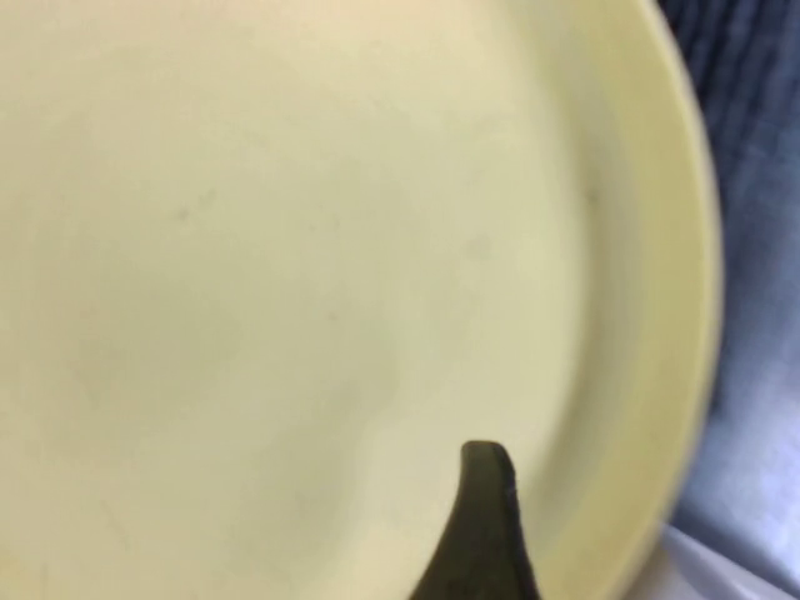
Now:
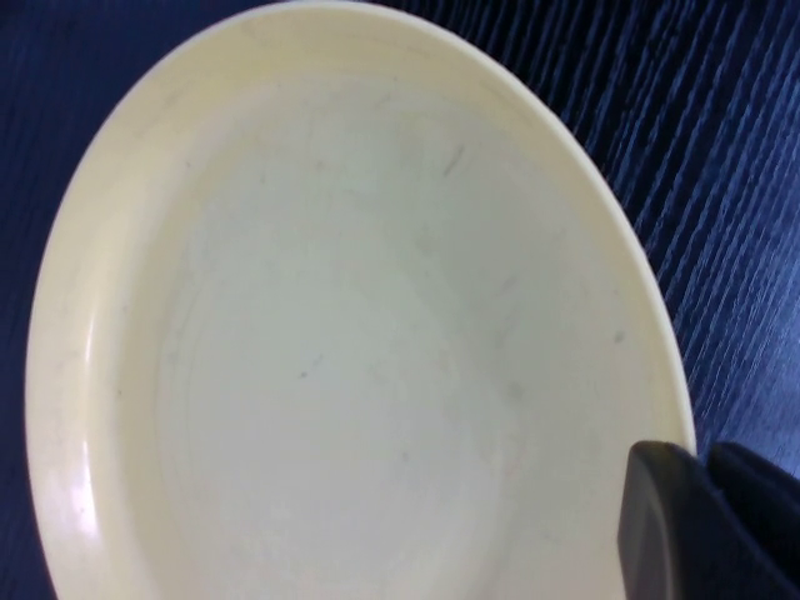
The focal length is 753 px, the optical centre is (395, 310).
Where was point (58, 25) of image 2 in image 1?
out of view
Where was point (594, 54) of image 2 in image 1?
out of view
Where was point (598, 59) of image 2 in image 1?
out of view
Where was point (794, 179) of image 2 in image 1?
out of view
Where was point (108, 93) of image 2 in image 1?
out of view
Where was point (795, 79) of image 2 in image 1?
out of view
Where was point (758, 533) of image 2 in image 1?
on the gripper
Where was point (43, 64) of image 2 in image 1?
out of view
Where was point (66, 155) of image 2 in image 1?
out of view
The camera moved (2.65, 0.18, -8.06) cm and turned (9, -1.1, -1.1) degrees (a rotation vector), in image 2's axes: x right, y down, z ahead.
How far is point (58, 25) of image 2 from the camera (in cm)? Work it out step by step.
Match in image 1: out of view, so can't triangulate
Estimated depth ≈ 23.9 cm
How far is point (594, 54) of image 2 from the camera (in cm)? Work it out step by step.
Match in image 1: out of view, so can't triangulate
Estimated depth ≈ 21.6 cm
